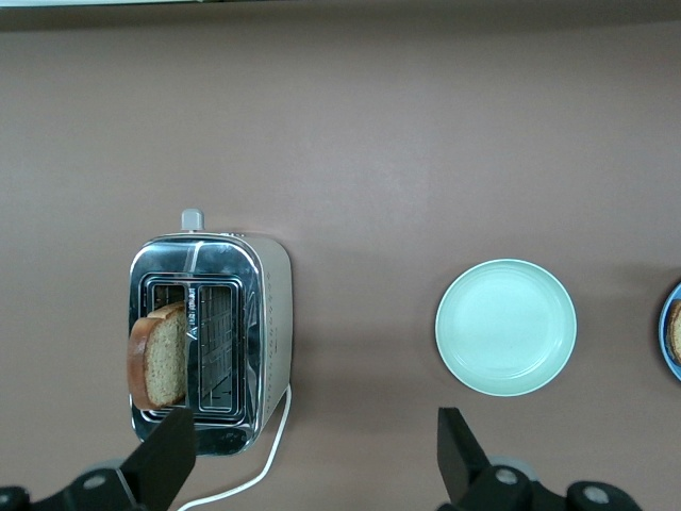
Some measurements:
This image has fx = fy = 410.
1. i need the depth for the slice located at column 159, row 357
Approximately 42.9 cm.
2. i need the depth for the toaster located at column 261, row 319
Approximately 45.0 cm.
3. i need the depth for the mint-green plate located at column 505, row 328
Approximately 60.2 cm.
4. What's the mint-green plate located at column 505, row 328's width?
The mint-green plate located at column 505, row 328: about 20.0 cm.
